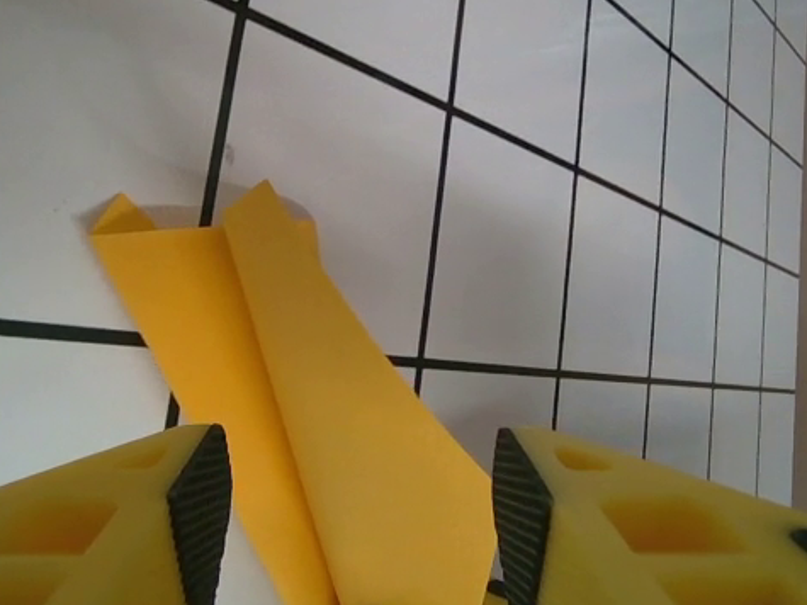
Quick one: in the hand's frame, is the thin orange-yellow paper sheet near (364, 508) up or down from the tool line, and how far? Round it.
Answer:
0.08 m down
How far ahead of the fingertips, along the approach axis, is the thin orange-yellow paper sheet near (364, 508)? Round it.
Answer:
0.06 m
